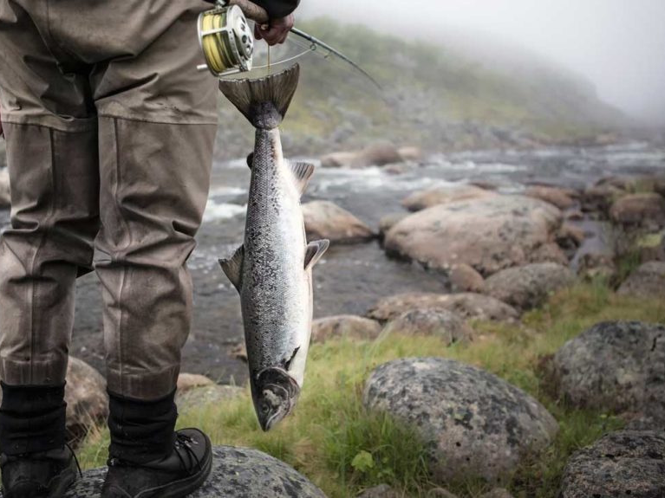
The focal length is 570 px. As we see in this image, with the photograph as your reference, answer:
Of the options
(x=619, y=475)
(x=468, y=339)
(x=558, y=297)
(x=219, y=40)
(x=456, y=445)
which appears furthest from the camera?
(x=558, y=297)

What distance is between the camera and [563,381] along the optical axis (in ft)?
15.1

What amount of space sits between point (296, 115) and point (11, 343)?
47.6 metres

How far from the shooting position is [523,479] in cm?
344

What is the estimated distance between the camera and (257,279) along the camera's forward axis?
2.04m

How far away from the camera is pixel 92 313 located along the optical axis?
24.5 feet

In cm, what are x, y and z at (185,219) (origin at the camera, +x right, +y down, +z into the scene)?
(-50, -10, 192)

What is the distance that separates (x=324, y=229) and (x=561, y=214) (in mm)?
5954

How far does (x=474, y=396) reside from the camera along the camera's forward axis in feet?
12.3

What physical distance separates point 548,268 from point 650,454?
6152mm

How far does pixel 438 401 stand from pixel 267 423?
1966 millimetres

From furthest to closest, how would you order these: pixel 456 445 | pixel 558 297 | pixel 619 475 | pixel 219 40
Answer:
pixel 558 297
pixel 456 445
pixel 619 475
pixel 219 40

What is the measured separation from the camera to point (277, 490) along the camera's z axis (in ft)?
8.36

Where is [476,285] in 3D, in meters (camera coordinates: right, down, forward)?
(2.33, 0.59, 9.35)

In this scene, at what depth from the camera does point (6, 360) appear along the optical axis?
191 cm

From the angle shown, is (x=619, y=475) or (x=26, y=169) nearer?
(x=26, y=169)

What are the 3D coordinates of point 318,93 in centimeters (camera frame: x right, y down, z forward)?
(-135, -1493, 5449)

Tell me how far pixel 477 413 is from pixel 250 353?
2139mm

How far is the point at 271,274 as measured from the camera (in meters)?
2.03

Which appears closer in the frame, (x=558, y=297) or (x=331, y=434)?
(x=331, y=434)

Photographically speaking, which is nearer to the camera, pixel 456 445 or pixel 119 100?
pixel 119 100

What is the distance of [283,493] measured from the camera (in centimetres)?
255

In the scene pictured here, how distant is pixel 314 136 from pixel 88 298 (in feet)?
115
